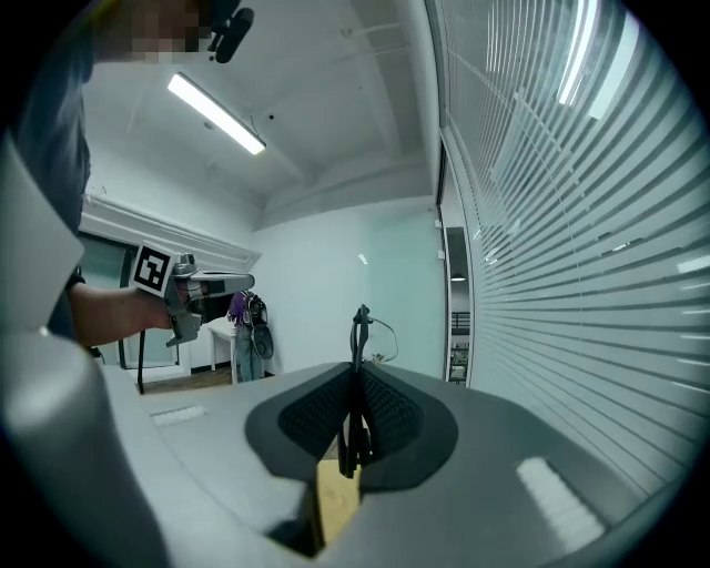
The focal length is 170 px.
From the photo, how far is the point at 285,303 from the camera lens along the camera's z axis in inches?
87.60

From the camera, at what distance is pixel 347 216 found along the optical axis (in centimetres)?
202.9

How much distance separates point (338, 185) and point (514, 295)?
2458 mm

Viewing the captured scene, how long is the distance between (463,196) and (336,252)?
1.519 metres

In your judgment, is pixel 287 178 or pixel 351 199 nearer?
pixel 351 199

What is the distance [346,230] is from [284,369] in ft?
6.845

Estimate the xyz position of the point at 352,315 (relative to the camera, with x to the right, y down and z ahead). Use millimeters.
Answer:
(-65, 390, 1819)

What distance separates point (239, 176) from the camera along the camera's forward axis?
2296mm

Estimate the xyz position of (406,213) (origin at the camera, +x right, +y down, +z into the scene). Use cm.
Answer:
(53.2, -73.3, 173.5)

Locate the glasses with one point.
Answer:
[357,376]

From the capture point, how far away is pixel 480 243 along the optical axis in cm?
58.2

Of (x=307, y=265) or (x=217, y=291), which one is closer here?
(x=217, y=291)

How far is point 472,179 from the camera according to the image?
0.586 m

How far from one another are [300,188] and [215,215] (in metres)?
1.487

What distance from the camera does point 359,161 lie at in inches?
85.99

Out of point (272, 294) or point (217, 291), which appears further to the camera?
point (272, 294)

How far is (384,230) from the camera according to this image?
1809mm

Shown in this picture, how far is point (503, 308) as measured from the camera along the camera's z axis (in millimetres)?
421
